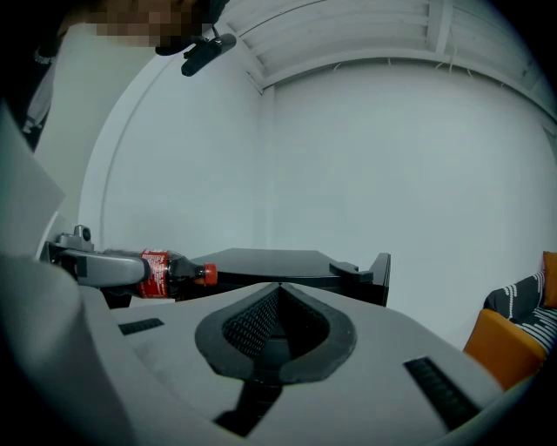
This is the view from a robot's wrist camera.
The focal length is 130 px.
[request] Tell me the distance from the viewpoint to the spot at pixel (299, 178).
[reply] 92.8 cm
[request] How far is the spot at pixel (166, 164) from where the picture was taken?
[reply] 46.6 cm
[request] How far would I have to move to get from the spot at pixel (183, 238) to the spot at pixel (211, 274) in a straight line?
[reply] 54.0 cm
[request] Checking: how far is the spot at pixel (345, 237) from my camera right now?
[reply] 77.5 cm
